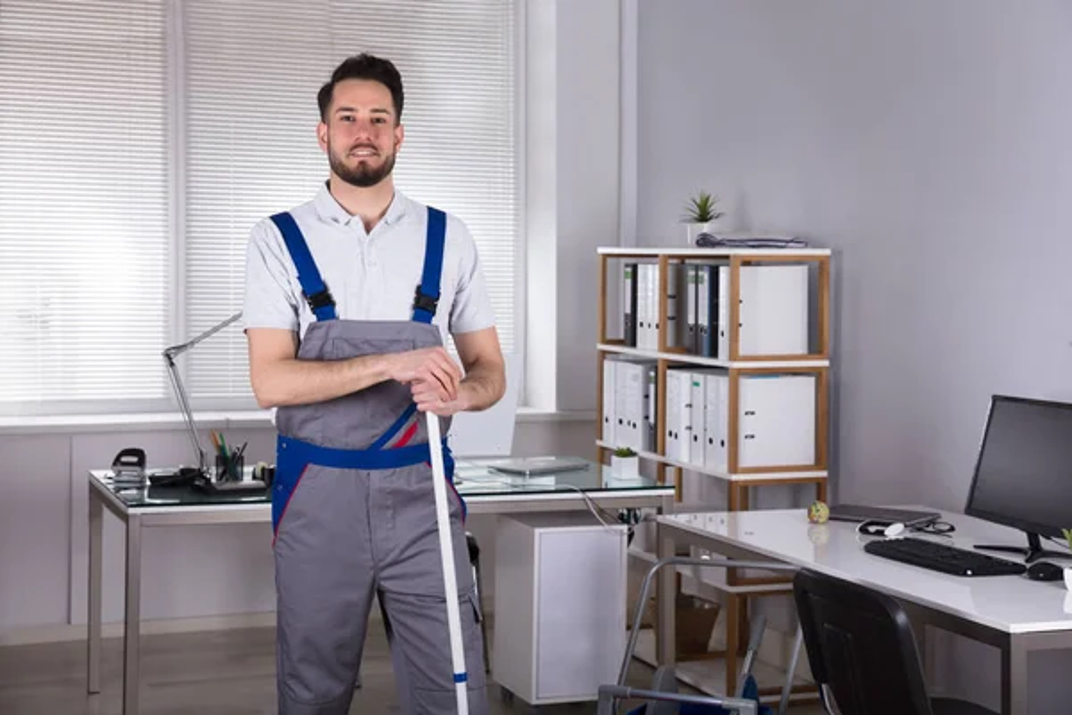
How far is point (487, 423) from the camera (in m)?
5.031
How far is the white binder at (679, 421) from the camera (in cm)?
532.0
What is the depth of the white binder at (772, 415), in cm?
501.6
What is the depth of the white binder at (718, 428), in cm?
508.6
